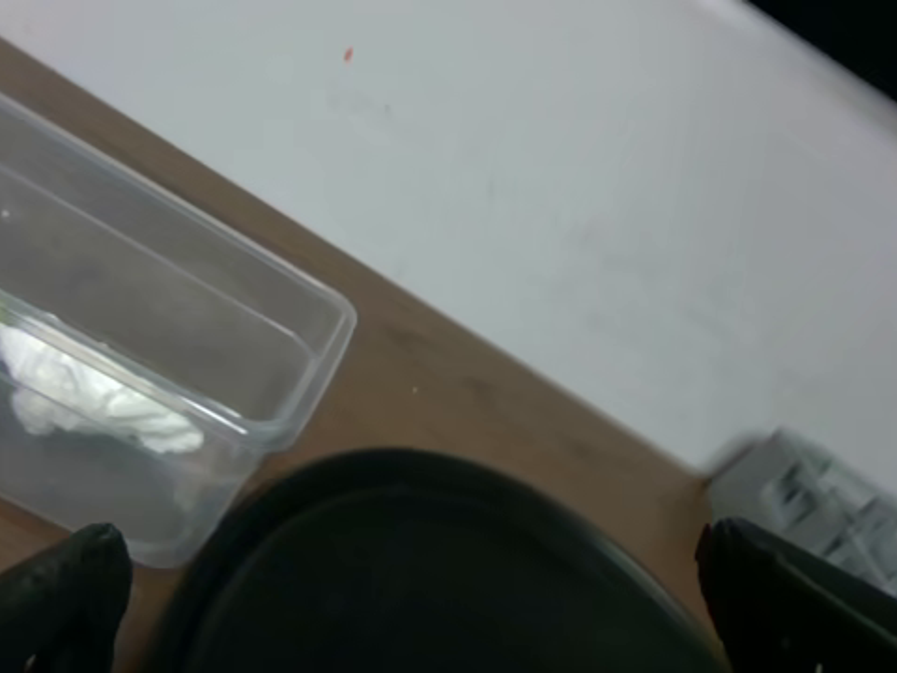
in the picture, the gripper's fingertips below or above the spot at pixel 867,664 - Above
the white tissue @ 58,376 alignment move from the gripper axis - Left: 0.157 meters and down: 0.060 meters
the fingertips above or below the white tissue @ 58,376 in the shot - Below
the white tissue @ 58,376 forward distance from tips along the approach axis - 0.160 meters
